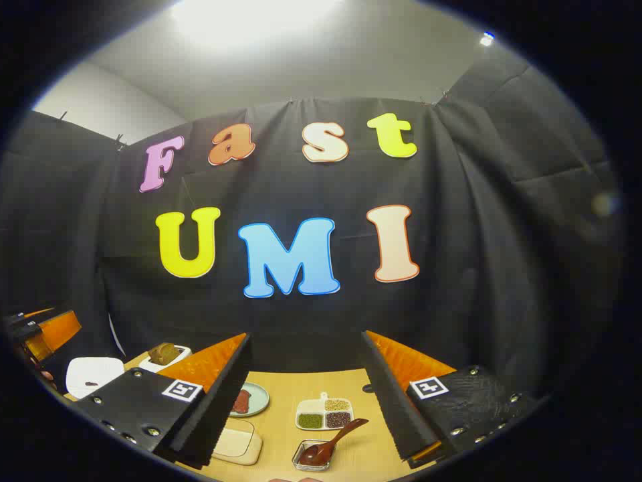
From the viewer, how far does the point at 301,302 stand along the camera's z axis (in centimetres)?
70.7

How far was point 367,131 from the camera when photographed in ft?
2.655

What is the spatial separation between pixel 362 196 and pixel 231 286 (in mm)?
606

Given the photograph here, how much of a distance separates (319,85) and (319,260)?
6.278ft

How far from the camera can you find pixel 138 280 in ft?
2.170

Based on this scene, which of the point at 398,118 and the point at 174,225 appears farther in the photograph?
the point at 398,118

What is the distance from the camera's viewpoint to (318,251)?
2.402 feet

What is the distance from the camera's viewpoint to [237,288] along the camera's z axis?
70.5 centimetres

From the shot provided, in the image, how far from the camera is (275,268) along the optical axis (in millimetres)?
720

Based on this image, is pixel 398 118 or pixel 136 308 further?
pixel 398 118

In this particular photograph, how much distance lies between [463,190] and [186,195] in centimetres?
112.4

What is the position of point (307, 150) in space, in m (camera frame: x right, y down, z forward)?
(-0.049, -0.411, 0.784)

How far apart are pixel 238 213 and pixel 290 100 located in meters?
0.700

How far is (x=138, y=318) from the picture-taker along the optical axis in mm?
627

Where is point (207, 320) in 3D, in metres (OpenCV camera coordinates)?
(-0.429, 0.349, 0.683)

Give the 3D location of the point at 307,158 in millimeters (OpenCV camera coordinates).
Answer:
(-48, -363, 779)

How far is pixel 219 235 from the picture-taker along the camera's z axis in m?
0.724

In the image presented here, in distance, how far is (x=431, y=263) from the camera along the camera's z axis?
2.356 ft

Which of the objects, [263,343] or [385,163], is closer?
[263,343]

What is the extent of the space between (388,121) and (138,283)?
55.13 inches

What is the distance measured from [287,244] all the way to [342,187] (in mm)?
308
